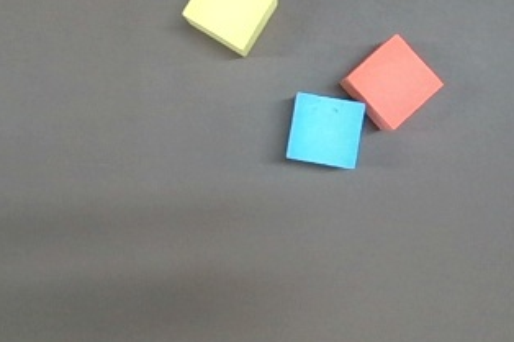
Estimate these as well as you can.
The way the yellow cube at pixel (231,7) must go, vertically in the frame, to land at the orange cube at pixel (395,82) is down.
The light blue block at pixel (326,123), as compared with the yellow cube at pixel (231,7), is found further to the right in the image.
To reach the orange cube at pixel (395,82), the yellow cube at pixel (231,7) would have to move horizontally in the image, toward the right.
Toward the light blue block at pixel (326,123), the yellow cube at pixel (231,7) must move in the image in this vertical direction: down.
